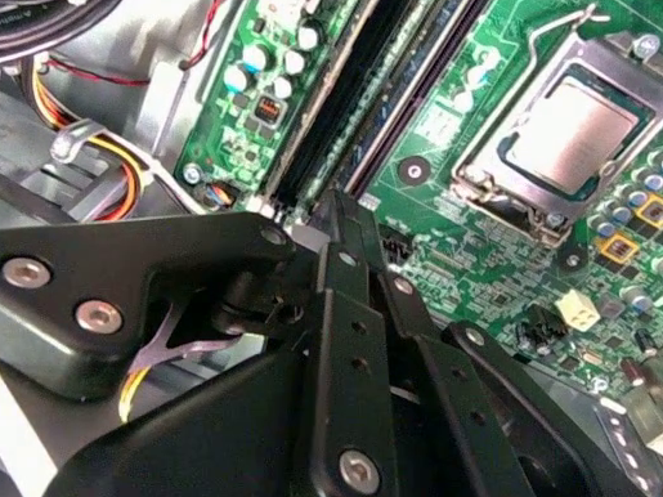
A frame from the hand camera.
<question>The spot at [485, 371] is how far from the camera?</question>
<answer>115 mm.</answer>
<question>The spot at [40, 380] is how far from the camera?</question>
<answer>69 mm.</answer>
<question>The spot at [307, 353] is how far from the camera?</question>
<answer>92 mm.</answer>
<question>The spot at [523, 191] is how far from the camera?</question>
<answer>190 mm.</answer>
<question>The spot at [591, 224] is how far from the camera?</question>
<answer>198 mm.</answer>
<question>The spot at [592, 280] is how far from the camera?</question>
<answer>213 mm.</answer>
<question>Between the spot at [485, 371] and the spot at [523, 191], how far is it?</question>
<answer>96 mm.</answer>
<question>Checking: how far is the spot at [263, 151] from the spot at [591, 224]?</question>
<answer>128 mm.</answer>
